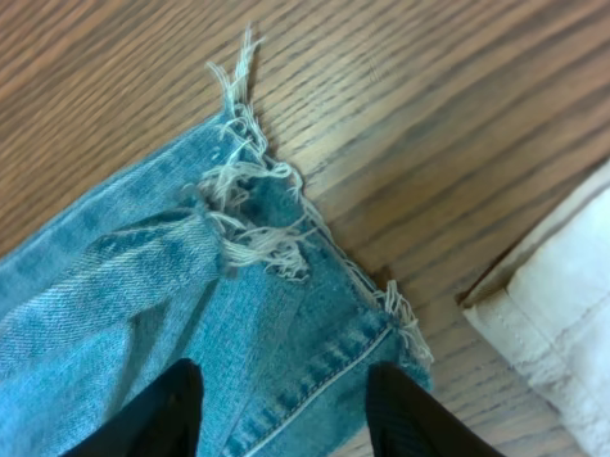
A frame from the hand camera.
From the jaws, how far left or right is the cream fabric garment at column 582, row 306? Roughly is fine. From here, 10 cm right.
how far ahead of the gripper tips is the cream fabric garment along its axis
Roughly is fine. Roughly 4 cm.
